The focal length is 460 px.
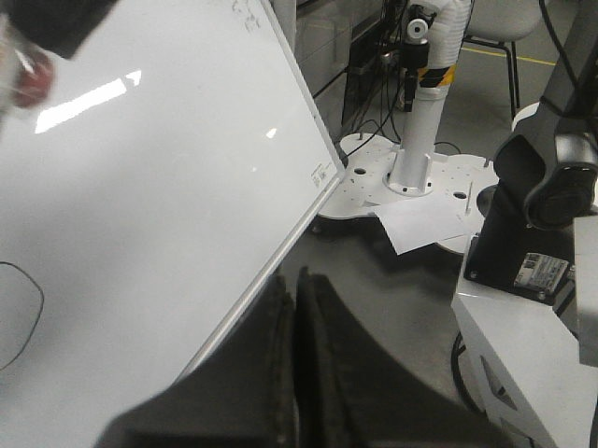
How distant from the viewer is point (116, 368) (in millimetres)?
441

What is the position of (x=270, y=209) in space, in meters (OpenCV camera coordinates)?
(-0.043, 0.009, 0.667)

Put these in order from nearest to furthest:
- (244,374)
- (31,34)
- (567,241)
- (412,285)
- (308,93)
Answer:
(244,374) → (31,34) → (567,241) → (308,93) → (412,285)

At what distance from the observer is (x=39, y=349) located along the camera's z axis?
0.39m

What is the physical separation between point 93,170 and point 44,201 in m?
0.06

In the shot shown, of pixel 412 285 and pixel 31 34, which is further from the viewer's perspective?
pixel 412 285

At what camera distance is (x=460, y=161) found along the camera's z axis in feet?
7.31

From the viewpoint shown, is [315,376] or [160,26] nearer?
[315,376]

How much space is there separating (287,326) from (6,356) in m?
0.36

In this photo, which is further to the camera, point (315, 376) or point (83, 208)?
point (83, 208)

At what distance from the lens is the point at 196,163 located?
556mm

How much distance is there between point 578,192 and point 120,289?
446mm

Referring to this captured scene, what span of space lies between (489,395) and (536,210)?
0.22 m

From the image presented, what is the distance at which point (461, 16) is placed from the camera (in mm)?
1435

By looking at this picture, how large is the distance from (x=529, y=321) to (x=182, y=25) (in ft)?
1.73

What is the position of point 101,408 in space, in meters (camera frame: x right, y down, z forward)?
(-0.182, 0.188, 0.424)

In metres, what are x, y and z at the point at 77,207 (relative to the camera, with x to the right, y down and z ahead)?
(-0.206, 0.004, 0.427)

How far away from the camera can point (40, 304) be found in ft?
1.28

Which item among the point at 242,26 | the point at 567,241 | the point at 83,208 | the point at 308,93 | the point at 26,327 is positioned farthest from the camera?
the point at 308,93

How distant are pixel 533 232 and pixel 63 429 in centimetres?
47.9

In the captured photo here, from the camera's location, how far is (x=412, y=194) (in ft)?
6.52

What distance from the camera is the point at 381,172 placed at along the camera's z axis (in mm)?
2152

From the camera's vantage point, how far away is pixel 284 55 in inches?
29.31
